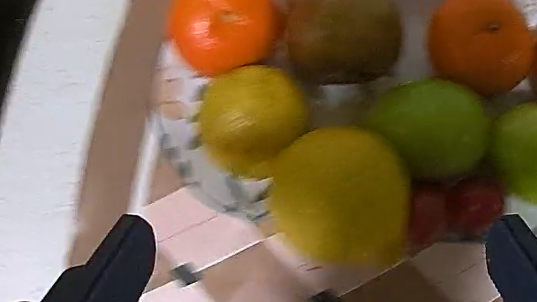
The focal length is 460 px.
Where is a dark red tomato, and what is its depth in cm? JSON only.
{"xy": [477, 198], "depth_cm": 20.9}
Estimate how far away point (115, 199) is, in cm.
26.1
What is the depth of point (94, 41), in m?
0.30
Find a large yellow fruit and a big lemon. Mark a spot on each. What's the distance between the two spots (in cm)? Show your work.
Large yellow fruit: pixel (341, 184), depth ≈ 17.6 cm
Big lemon: pixel (250, 111), depth ≈ 21.2 cm
Difference across the image ≈ 4.9 cm
Depth difference = 21.2 - 17.6 = 3.6 cm
Distance = √(difference across the image² + depth difference²) = √(4.9² + 3.6²) = 6.1 cm
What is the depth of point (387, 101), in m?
0.22
